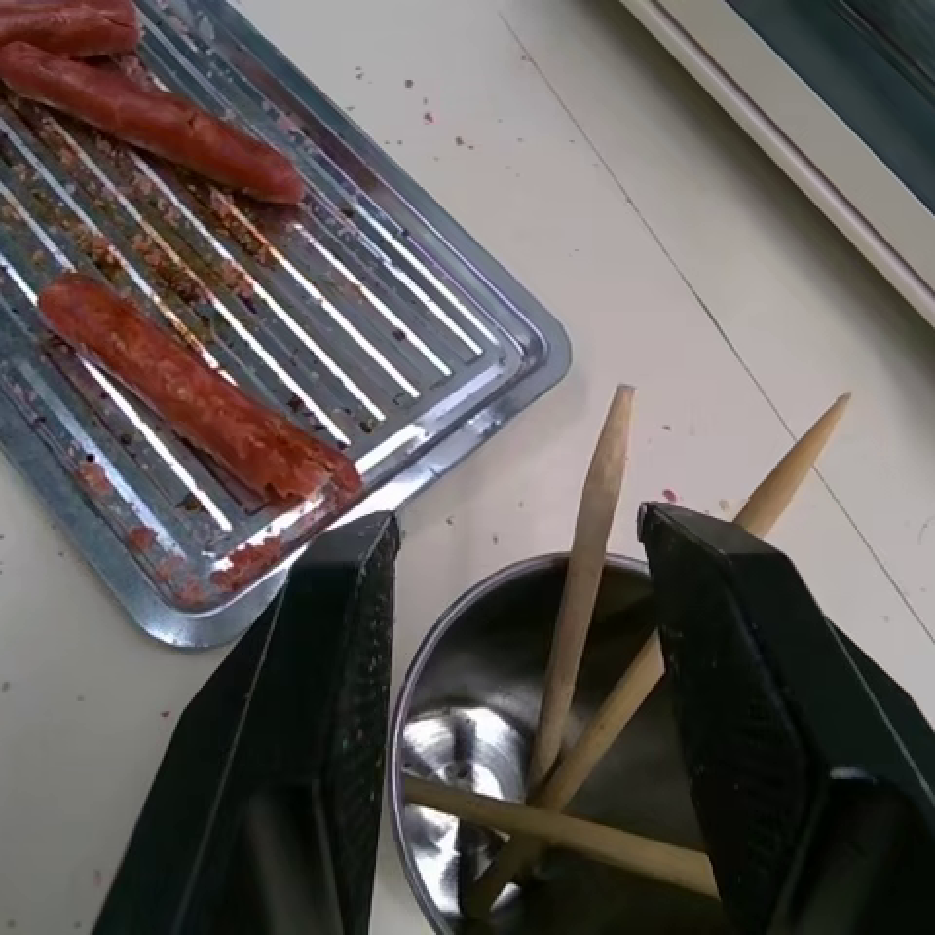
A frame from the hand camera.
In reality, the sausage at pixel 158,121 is 1.8 cm wide.
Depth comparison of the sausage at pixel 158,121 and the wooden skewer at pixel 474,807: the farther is the sausage.
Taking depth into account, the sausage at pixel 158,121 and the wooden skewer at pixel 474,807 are 21.2 cm apart.
